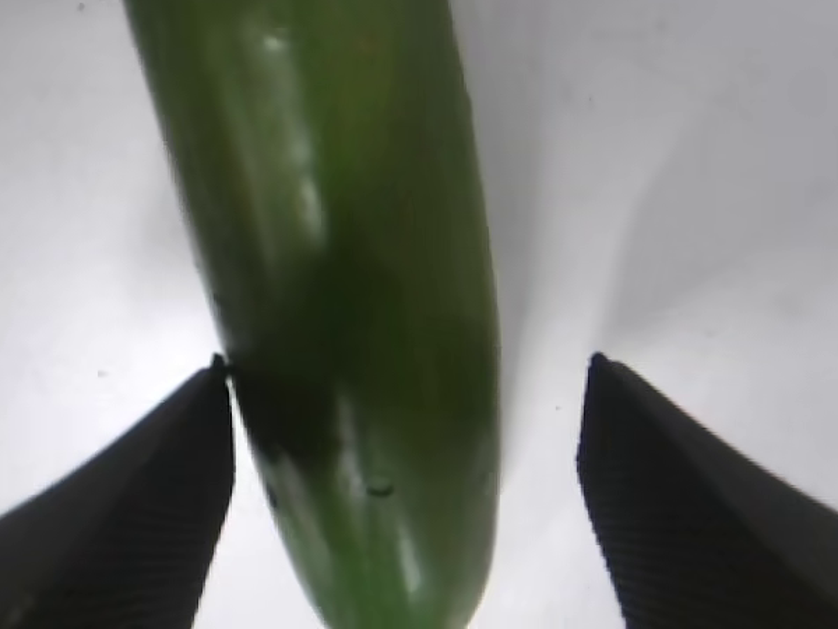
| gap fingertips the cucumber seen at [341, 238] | 41 mm. |
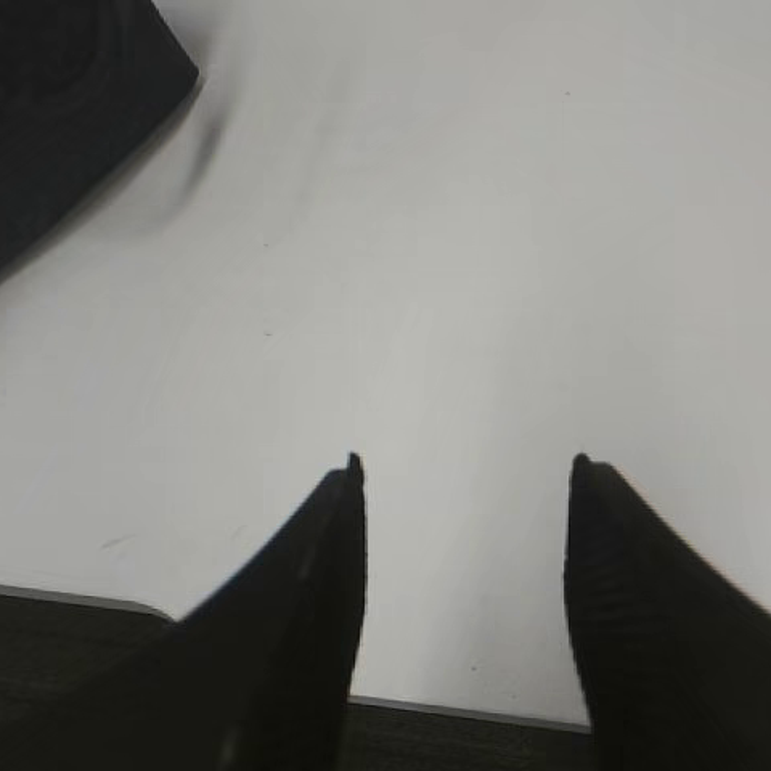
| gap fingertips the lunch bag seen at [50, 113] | 378 mm. |
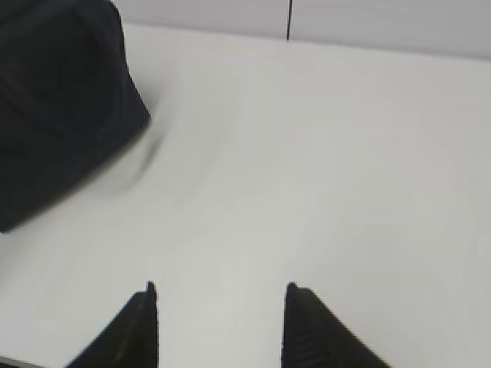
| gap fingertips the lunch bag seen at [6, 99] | 376 mm. |
